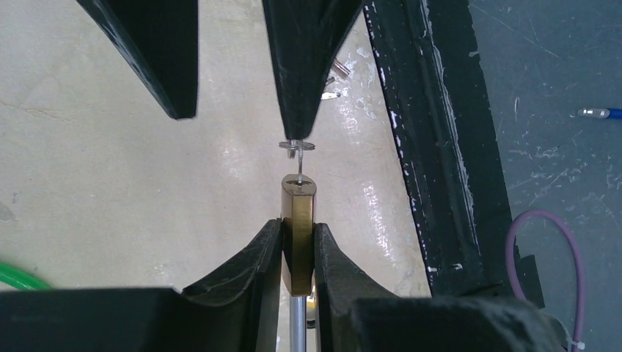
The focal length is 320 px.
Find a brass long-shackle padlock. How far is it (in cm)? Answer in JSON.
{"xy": [296, 194], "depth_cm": 13.0}
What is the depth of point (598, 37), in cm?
35.7
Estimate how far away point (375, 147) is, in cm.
32.9
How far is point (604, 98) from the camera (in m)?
0.363
